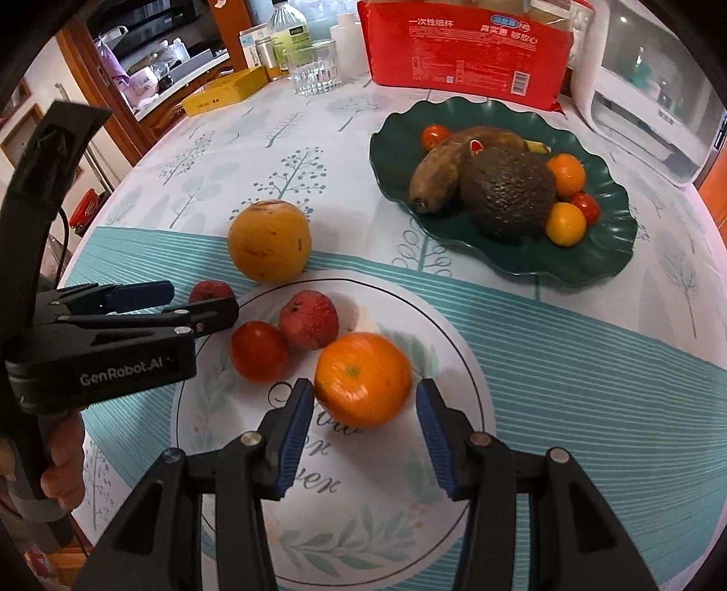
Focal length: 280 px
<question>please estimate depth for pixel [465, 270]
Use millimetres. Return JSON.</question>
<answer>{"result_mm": 170}</answer>
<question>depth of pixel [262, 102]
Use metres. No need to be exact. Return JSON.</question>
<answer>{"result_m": 0.35}</answer>
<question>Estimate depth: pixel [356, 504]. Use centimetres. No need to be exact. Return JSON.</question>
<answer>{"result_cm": 12}</answer>
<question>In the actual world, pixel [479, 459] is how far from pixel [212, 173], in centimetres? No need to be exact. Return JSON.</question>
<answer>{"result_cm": 36}</answer>
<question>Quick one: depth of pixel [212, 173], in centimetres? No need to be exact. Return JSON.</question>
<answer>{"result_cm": 26}</answer>
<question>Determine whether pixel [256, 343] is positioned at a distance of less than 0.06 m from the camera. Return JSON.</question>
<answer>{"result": false}</answer>
